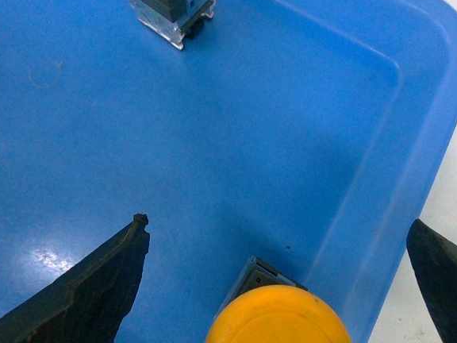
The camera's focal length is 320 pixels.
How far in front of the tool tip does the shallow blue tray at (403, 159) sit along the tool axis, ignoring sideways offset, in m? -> approx. 0.052 m
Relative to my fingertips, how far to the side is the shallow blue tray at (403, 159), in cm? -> 6.1 cm to the right
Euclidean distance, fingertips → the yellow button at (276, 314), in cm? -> approx. 2.9 cm
